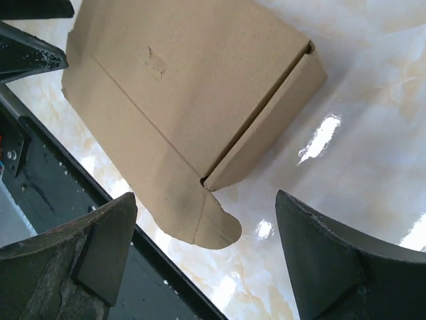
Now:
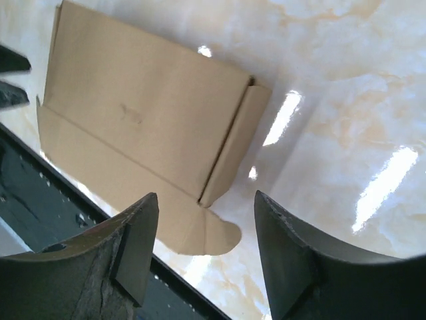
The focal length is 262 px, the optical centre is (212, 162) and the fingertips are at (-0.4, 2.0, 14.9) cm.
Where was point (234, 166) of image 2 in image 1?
[259, 150]
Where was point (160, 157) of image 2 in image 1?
[173, 118]
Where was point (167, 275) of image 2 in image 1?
[177, 280]
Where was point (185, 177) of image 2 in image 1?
[195, 147]
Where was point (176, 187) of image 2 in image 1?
[181, 157]
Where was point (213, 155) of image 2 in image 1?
[235, 129]
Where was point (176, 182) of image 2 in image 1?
[183, 151]
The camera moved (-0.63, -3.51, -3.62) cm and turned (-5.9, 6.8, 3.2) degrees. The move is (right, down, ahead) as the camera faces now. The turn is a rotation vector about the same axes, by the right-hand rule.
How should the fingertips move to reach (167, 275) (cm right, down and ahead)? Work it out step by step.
Same point in image 1: (177, 280)
Lens distortion: small
Without the rotation = (177, 280) rotated by (5.9, -6.8, -3.2) degrees = (153, 254)
Shift in y = 254 − 275 = -21 px
Pixels from centre = 254 − 162 = 92 px
Depth = (focal length × move down − pixels from centre × move ahead) ÷ shift = (262 × (-3.51) − 92 × (-3.62)) ÷ (-21) = (-919.62 − (-333.04)) ÷ (-21) = -586.58 ÷ (-21) = 27.9 cm
Right of the camera = (x − centre x) × depth ÷ focal length = (167 − 212) × 27.9 ÷ 262 = -4.8 cm
Down from the camera = (y − centre y) × depth ÷ focal length = (275 − 162) × 27.9 ÷ 262 = 12.0 cm
Offset = (right, down, depth) − fingertips = (-4.8, 12.0, 27.9) − (-0.4, 2.0, 14.9) = (-4.4, 10.0, 13.0) cm
Between the fingers? no
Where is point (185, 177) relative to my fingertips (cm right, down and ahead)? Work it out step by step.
Same point in image 1: (195, 147)
Lens distortion: small
Without the rotation = (195, 147) rotated by (5.9, -6.8, -3.2) degrees = (161, 121)
Shift in y = 121 − 177 = -56 px
Pixels from centre = 121 − 162 = -41 px
Depth = (focal length × move down − pixels from centre × move ahead) ÷ shift = (262 × (-3.51) − (-41) × (-3.62)) ÷ (-56) = (-919.62 − 148.42) ÷ (-56) = -1068.04 ÷ (-56) = 19.1 cm
Right of the camera = (x − centre x) × depth ÷ focal length = (185 − 212) × 19.1 ÷ 262 = -2.0 cm
Down from the camera = (y − centre y) × depth ÷ focal length = (177 − 162) × 19.1 ÷ 262 = 1.1 cm
Offset = (right, down, depth) − fingertips = (-2.0, 1.1, 19.1) − (-0.4, 2.0, 14.9) = (-1.6, -0.9, 4.2) cm
Between the fingers? no
